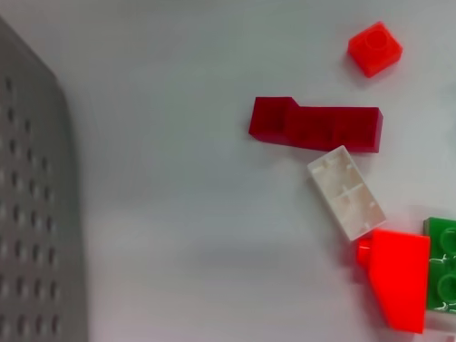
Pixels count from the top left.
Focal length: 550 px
> If arms enter from the left and right edges of the photo and the nearer arm always does the grasp, should the left arm take the green two-stud block at (451, 269)?
No.
> If a printer prints this photo starting from its bottom edge, which of the white block at (358, 213) or the green two-stud block at (451, 269) gets printed first?
The green two-stud block.
> If you packed items into a bag while scanning the picture left to right, would the green two-stud block at (451, 269) go in after the small red cube at (374, 48)?
Yes.
> Pushing it away from the image centre, which direction does the small red cube at (374, 48) go: left or right?
Right.
> If y counts upward from the bottom of the image, does max(y of the white block at (358, 213), y of the green two-stud block at (451, 269)) equal the y of the white block at (358, 213)?
Yes.
